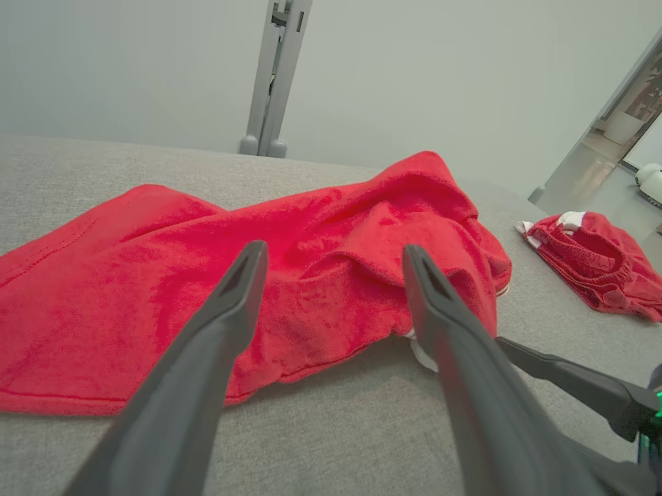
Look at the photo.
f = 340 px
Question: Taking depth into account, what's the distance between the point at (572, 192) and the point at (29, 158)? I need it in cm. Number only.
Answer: 267.3

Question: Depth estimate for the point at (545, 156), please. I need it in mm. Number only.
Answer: 1110

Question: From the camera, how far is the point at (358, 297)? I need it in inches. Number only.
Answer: 7.2

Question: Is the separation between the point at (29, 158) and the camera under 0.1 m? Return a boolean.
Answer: false

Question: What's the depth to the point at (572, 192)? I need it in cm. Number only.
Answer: 218.7

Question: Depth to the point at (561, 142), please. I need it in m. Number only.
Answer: 1.088

